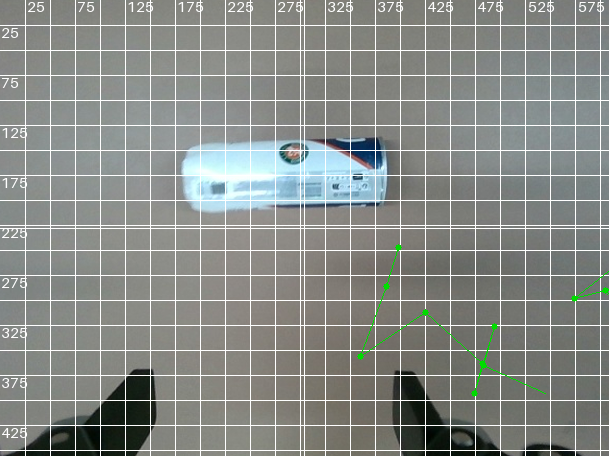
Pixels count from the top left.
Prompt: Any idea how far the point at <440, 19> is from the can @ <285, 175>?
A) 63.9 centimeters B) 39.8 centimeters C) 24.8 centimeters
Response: C) 24.8 centimeters

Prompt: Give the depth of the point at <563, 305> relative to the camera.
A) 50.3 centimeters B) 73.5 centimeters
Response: A) 50.3 centimeters

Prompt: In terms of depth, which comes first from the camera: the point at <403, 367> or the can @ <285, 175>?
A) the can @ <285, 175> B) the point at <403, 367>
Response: A) the can @ <285, 175>

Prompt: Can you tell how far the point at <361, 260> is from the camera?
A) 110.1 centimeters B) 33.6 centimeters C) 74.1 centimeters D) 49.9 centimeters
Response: D) 49.9 centimeters

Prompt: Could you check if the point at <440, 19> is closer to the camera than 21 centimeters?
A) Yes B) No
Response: B) No

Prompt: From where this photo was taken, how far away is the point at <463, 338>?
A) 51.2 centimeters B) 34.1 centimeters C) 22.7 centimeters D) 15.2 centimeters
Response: A) 51.2 centimeters

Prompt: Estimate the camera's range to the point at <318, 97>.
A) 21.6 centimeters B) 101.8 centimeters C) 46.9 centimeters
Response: C) 46.9 centimeters

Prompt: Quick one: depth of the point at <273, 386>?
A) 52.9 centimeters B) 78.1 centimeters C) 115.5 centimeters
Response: A) 52.9 centimeters

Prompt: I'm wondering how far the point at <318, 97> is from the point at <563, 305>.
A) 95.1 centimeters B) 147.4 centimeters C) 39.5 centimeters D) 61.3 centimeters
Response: C) 39.5 centimeters

